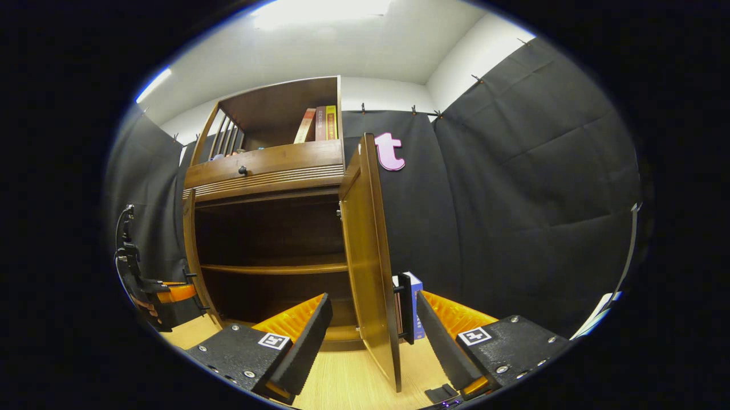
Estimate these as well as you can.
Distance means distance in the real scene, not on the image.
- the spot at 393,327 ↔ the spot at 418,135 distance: 134 cm
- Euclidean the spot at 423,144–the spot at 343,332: 132 cm
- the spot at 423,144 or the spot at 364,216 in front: The spot at 364,216
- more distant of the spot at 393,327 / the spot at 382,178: The spot at 382,178
